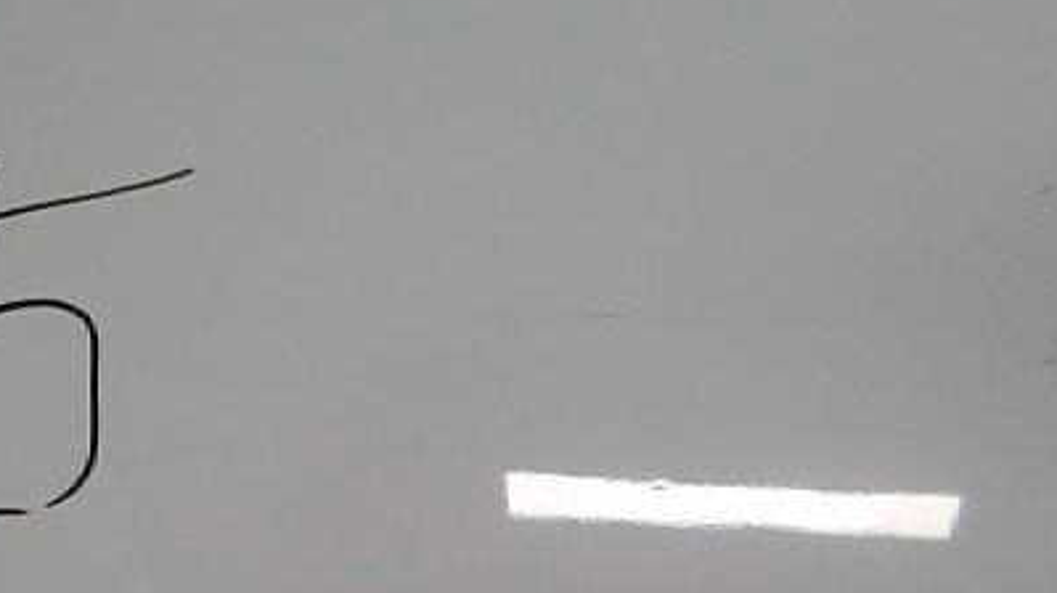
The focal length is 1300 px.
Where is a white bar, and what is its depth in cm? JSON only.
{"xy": [655, 504], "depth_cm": 36.8}
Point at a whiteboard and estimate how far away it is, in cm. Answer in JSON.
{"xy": [743, 181], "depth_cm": 37.7}
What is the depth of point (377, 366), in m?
0.386
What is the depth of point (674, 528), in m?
0.366
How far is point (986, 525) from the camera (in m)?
0.354
